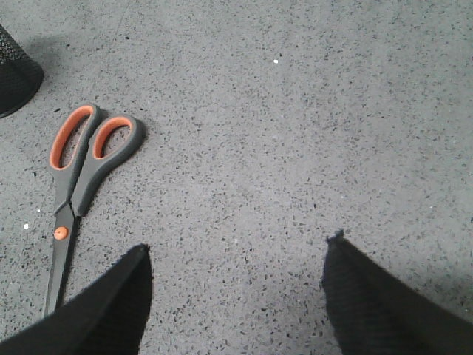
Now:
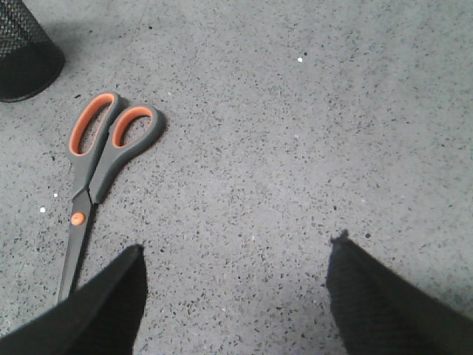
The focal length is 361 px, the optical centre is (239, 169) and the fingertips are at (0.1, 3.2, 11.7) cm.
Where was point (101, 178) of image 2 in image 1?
[82, 190]
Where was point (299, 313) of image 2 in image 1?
[284, 313]
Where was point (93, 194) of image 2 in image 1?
[75, 207]
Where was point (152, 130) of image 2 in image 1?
[132, 139]
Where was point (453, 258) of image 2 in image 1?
[432, 248]
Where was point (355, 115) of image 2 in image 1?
[331, 112]
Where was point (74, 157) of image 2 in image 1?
[55, 172]
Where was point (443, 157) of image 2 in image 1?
[418, 149]
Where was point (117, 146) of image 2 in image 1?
[98, 158]
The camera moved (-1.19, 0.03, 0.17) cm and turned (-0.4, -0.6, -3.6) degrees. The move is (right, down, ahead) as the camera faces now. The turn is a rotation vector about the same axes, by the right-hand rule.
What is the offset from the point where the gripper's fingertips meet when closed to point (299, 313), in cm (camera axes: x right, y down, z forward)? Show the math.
Same point in image 1: (284, 313)
Lens distortion: small
Corrected for the turn = (284, 313) rotated by (0.4, 0.6, 3.6) degrees = (279, 313)
Disparity in x = 279 - 299 = -20 px
Pixels from centre = 279 - 239 = 40 px
Depth = (focal length · move right - pixels from centre · move ahead) / disparity = (361 · (-1.19) - 40 · 0.17) / (-20) = (-429.59 - 6.8) / (-20) = -436.39 / (-20) = 21.8 cm
Right of the camera = (x - centre x) · depth / focal length = (299 - 239) · 21.8 / 361 = 3.6 cm
Down from the camera = (y - centre y) · depth / focal length = (313 - 169) · 21.8 / 361 = 8.7 cm
Offset = (right, down, depth) - fingertips = (3.6, 8.7, 21.8) - (0.1, 3.2, 11.7) = (3.5, 5.5, 10.1) cm
Between the fingers? no
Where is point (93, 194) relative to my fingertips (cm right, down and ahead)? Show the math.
Same point in image 1: (75, 207)
Lens distortion: small
Corrected for the turn = (75, 207) rotated by (0.4, 0.6, 3.6) degrees = (78, 194)
Disparity in x = 78 - 93 = -15 px
Pixels from centre = 78 - 239 = -161 px
Depth = (focal length · move right - pixels from centre · move ahead) / disparity = (361 · (-1.19) - (-161) · 0.17) / (-15) = (-429.59 - (-27.37)) / (-15) = -402.22 / (-15) = 26.8 cm
Right of the camera = (x - centre x) · depth / focal length = (93 - 239) · 26.8 / 361 = -10.8 cm
Down from the camera = (y - centre y) · depth / focal length = (194 - 169) · 26.8 / 361 = 1.9 cm
Offset = (right, down, depth) - fingertips = (-10.8, 1.9, 26.8) - (0.1, 3.2, 11.7) = (-10.9, -1.3, 15.1) cm
Between the fingers? no
